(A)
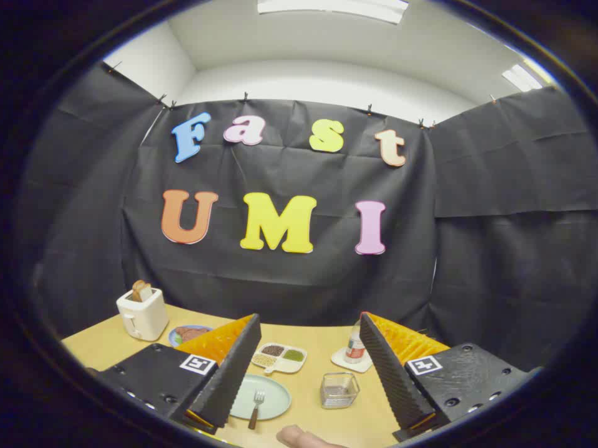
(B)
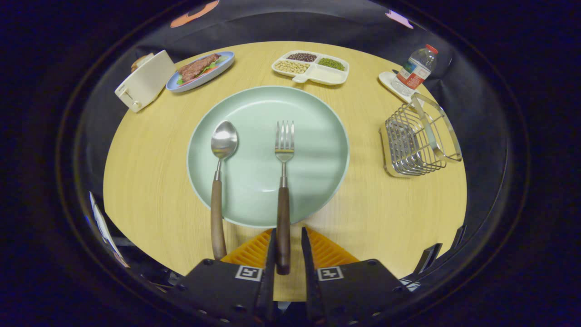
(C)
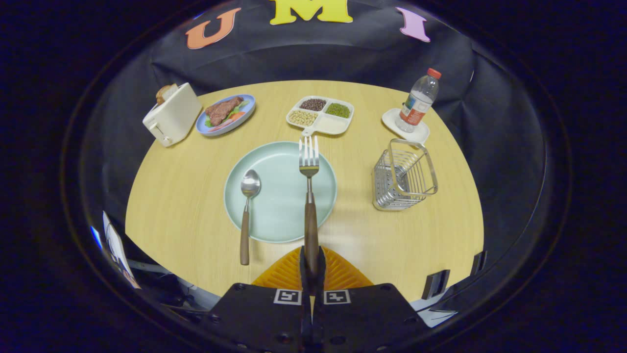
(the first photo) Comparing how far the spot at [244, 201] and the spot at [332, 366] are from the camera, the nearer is the spot at [332, 366].
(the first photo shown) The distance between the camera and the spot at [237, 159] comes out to 38 inches.
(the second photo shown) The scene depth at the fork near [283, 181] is 6 inches.
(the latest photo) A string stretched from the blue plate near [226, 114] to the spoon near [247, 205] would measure 13 inches.
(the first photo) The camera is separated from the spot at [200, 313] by 29 inches.
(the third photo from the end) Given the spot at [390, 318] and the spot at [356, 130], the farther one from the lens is the spot at [356, 130].
